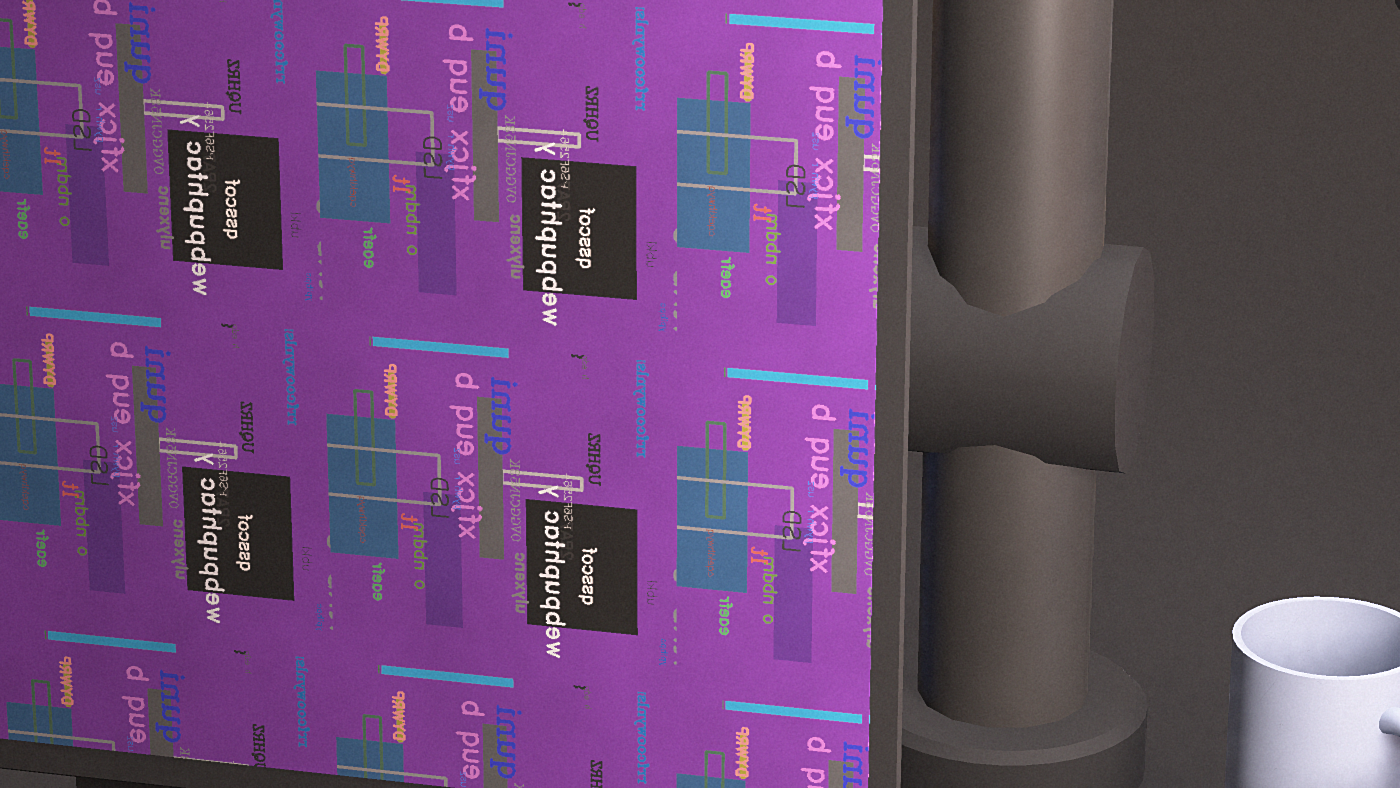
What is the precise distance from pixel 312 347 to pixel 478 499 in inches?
2.77

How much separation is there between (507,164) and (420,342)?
0.221 ft

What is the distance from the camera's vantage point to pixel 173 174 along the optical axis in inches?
55.47

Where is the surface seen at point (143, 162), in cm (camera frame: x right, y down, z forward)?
(-17.2, -7.2, 141.0)

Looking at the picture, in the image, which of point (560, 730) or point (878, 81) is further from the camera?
point (560, 730)

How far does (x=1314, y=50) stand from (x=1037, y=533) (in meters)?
0.97

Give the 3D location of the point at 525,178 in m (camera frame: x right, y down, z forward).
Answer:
(-0.053, -0.066, 1.383)

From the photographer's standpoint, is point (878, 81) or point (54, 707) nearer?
point (878, 81)

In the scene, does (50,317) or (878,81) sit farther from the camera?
(50,317)

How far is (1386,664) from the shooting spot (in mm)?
1665

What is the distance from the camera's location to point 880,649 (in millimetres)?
1415

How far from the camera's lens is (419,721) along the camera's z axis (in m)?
1.46

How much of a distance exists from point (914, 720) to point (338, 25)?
448 millimetres

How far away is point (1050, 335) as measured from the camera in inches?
64.40

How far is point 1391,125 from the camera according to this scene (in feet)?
8.08

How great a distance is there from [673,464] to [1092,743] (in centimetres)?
34.4

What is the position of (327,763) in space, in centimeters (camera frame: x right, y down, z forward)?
(-12.1, 12.0, 147.5)

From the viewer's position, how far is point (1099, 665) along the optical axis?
5.754 feet

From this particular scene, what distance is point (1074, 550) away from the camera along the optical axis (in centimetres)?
168.8

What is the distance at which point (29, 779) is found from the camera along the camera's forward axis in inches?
68.47

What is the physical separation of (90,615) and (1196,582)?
23.45 inches
